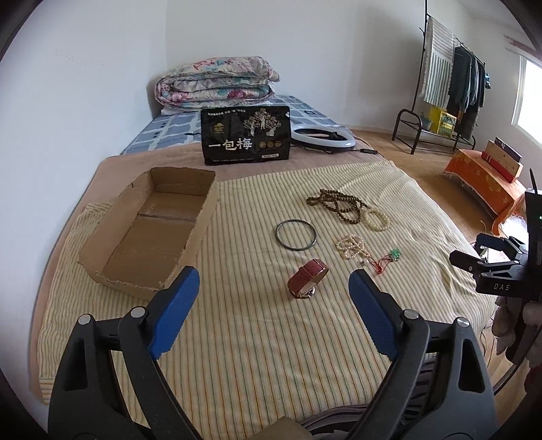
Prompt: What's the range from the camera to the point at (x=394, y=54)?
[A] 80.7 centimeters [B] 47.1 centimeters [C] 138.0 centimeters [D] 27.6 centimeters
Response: [C] 138.0 centimeters

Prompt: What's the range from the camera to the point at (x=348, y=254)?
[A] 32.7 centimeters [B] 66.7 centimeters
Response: [A] 32.7 centimeters

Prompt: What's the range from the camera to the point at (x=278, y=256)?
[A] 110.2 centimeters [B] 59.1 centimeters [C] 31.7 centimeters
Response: [C] 31.7 centimeters

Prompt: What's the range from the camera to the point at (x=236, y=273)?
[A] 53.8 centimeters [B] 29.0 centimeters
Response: [B] 29.0 centimeters

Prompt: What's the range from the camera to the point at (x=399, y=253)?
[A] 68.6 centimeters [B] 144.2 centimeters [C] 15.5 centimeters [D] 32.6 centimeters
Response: [D] 32.6 centimeters

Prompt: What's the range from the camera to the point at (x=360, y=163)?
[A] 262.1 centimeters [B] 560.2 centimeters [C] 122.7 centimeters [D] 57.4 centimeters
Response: [D] 57.4 centimeters

